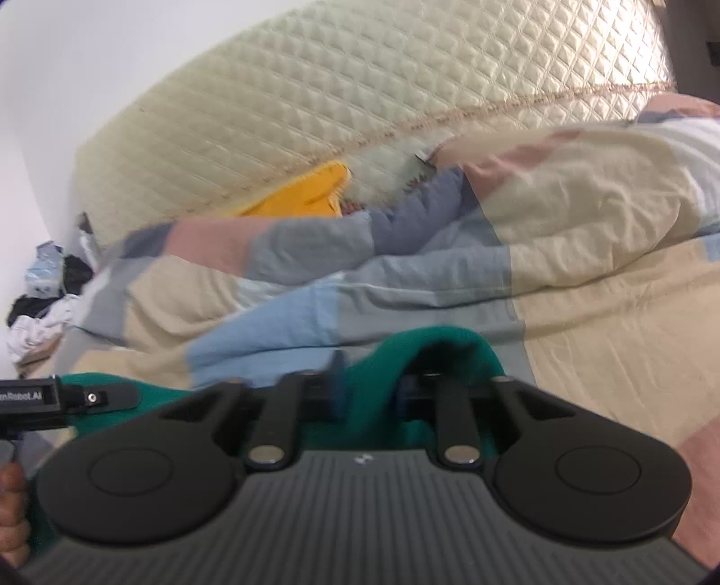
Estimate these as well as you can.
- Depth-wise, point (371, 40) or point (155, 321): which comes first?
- point (155, 321)
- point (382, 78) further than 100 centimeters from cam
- no
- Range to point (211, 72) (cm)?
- 61.5 centimeters
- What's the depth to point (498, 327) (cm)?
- 25.2 centimeters
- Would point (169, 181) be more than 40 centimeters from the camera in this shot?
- yes
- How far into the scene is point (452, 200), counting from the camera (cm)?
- 38.7 centimeters
